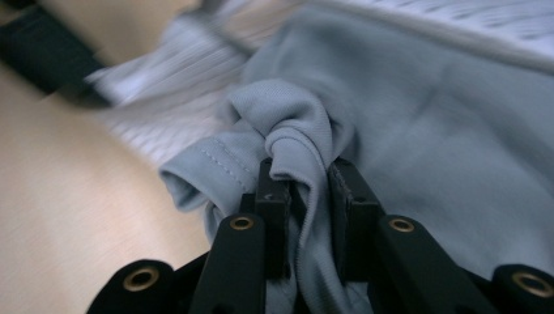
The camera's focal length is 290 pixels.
<question>How far back from the lens is the surface at (354, 237)? Give it in mm. Reply in plain English.</question>
<answer>In this image, the depth of the surface at (354, 237) is roughly 72 mm.</answer>
<question>How much further away from here is the surface at (94, 203) than the grey cloth seen at (294, 131)? Give it in mm. Reply in plain English.</question>
<answer>The range offset of the surface at (94, 203) beyond the grey cloth seen at (294, 131) is 29 mm.</answer>
<question>Find the distance between the surface at (289, 72) and the camera. Give it in mm. Reply in plain English.</question>
<answer>The z-distance from the camera to the surface at (289, 72) is 135 mm.</answer>
<question>What is the distance between the camera and the surface at (528, 139)? Give it in mm. Reply in plain English.</question>
<answer>The camera is separated from the surface at (528, 139) by 117 mm.</answer>
